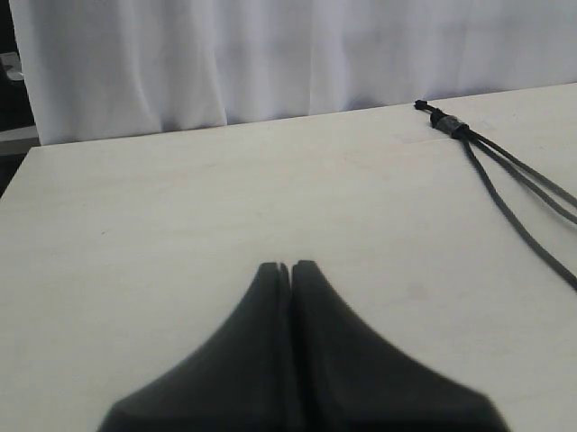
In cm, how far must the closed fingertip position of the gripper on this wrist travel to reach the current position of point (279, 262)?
28.9

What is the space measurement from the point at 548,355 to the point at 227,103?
1.668ft

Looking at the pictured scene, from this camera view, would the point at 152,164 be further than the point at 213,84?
No

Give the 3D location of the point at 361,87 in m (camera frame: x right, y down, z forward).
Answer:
(0.117, -0.169, 0.695)

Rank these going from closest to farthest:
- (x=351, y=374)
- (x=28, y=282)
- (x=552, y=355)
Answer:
(x=351, y=374) → (x=552, y=355) → (x=28, y=282)

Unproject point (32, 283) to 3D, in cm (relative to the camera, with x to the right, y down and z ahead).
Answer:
(-22.6, 7.8, 39.9)

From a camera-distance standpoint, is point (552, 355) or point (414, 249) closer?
point (552, 355)

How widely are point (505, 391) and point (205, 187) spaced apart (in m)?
0.36

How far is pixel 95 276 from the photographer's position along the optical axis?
0.40 metres

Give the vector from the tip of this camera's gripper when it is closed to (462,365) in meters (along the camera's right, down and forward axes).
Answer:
(0.120, 0.086, 0.190)

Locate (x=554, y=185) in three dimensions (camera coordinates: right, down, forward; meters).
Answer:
(0.294, -0.011, 0.492)

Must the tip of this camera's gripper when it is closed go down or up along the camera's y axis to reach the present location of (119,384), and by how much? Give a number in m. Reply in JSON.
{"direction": "down", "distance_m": 0.098}

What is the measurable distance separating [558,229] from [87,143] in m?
0.59

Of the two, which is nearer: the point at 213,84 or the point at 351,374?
the point at 351,374

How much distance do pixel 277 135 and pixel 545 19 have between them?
17.89 inches

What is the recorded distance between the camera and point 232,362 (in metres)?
0.07

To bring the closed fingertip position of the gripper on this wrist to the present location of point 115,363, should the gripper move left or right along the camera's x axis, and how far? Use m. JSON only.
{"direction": "left", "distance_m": 0.125}

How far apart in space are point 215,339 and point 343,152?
1.711ft

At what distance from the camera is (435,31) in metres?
0.67

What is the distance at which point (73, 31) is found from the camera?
0.56 metres

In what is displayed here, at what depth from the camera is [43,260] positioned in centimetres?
42.6

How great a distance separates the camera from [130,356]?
327mm

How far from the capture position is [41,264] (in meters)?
0.42

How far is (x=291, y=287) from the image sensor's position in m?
0.10

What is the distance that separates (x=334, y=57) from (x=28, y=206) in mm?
447

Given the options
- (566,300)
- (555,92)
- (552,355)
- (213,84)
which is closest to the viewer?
(552,355)

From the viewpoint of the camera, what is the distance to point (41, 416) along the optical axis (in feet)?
0.96
